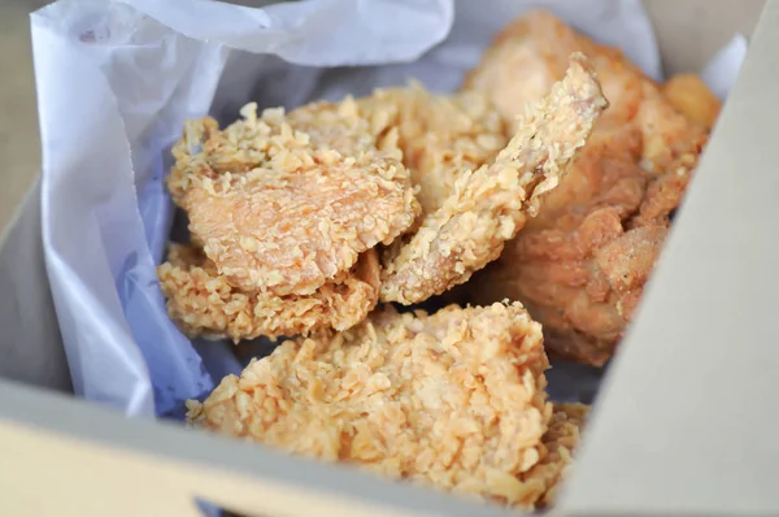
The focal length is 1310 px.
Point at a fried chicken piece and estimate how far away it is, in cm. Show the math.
Pixel: (404, 399)
Opposite edges: (191, 402), (549, 404)
Size in the image = √((549 - 191)² + (404 - 402)²) = 358 px
True size ≈ 9.0 cm
Depth = focal length × true size / size in the image = 1310 × 9.0 / 358 = 32.9 cm
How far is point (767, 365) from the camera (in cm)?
25.9
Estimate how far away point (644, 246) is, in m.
0.36
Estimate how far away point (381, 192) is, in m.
0.36
